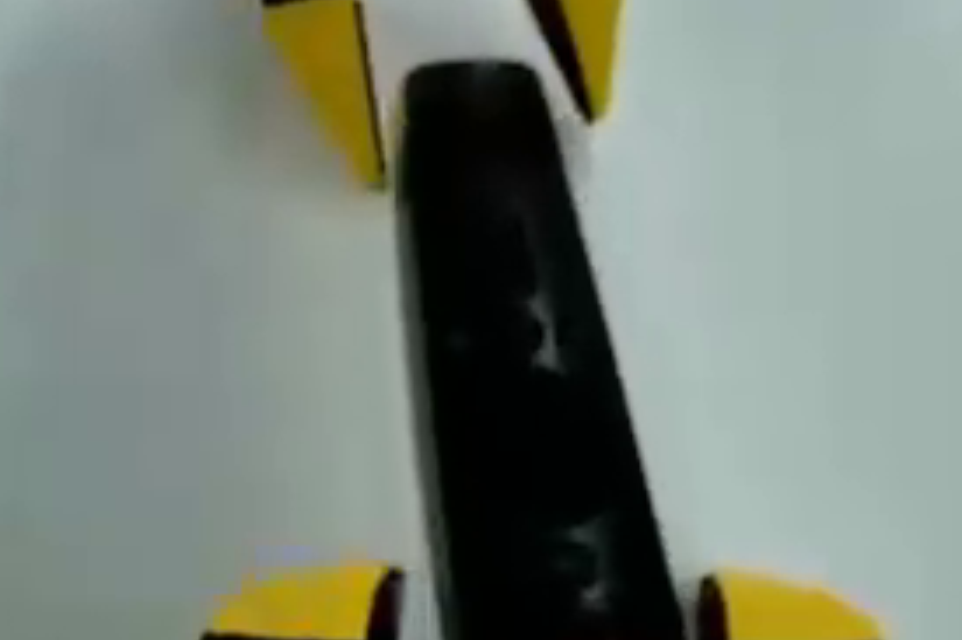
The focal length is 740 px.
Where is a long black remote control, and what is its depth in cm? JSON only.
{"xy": [554, 582], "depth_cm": 11.7}
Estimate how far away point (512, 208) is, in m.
0.168
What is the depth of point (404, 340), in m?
0.158
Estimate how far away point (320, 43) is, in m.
0.160
